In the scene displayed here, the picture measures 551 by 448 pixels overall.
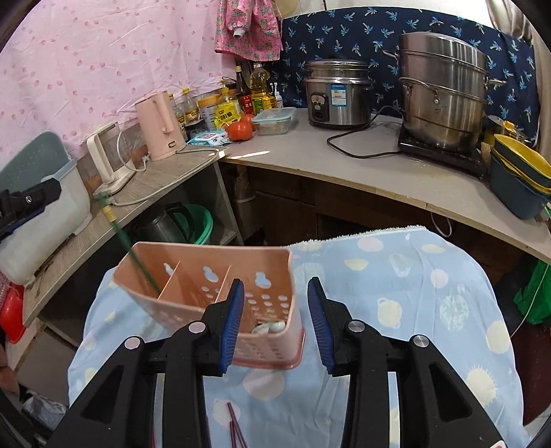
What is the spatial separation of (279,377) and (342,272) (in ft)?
0.528

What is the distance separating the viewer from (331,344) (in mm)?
69

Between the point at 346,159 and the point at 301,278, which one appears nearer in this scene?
the point at 301,278

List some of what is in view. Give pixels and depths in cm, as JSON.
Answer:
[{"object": "pink caddy", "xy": [274, 277], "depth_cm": 19.9}]

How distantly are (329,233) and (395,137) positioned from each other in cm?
43.4

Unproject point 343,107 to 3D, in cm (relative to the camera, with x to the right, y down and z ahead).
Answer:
(23.0, -39.5, 64.9)

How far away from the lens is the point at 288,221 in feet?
2.866

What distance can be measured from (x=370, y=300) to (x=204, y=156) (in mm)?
598

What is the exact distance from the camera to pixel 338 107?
2.134ft

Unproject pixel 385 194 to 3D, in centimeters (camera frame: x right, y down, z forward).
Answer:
(23.1, -6.3, 42.2)

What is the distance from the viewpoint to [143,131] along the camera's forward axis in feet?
2.156

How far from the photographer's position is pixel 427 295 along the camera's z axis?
0.232m

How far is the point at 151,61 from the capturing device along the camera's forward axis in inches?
24.22

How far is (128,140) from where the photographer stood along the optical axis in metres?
0.705

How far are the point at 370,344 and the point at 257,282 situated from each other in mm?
156

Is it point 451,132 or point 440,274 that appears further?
point 451,132

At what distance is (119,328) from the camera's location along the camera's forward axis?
0.275m

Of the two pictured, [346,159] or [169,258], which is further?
[346,159]
